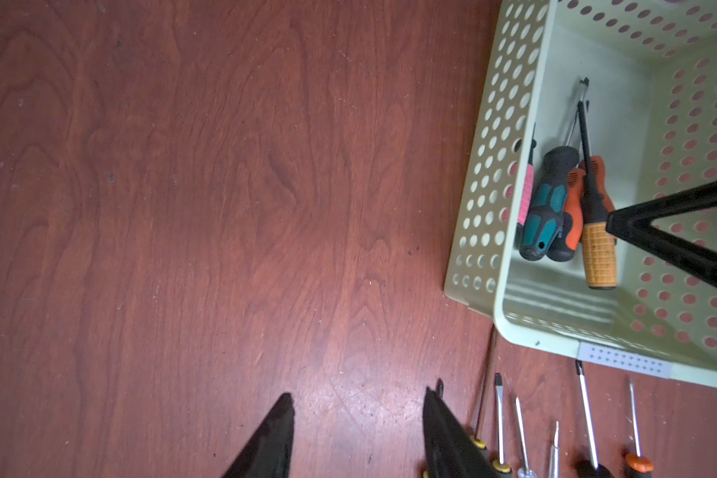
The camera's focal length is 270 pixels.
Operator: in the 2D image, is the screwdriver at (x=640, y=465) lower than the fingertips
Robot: Yes.
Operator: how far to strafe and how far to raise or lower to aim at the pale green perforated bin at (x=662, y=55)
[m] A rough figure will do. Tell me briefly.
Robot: Jog 0.30 m right and 0.12 m up.
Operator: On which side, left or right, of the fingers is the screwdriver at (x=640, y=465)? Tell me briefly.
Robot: Right, I think.
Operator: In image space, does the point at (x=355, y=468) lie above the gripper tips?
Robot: No.
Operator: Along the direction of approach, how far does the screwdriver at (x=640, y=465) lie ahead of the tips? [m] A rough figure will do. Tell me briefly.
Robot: 0.08 m ahead.
